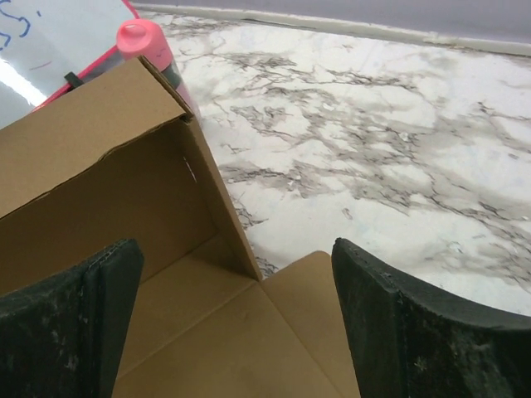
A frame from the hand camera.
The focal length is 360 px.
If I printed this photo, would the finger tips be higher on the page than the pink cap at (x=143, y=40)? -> No.
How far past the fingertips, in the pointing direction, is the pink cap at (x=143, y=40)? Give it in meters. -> Along where the gripper points, the separation between its tips and the pink cap at (x=143, y=40) is 0.221 m.
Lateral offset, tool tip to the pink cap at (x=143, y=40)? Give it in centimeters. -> The sideways correction needed to align the end effector with the pink cap at (x=143, y=40) is 8.4 cm to the left.
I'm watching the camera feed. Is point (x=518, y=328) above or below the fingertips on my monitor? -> In the image, point (x=518, y=328) is below the fingertips.
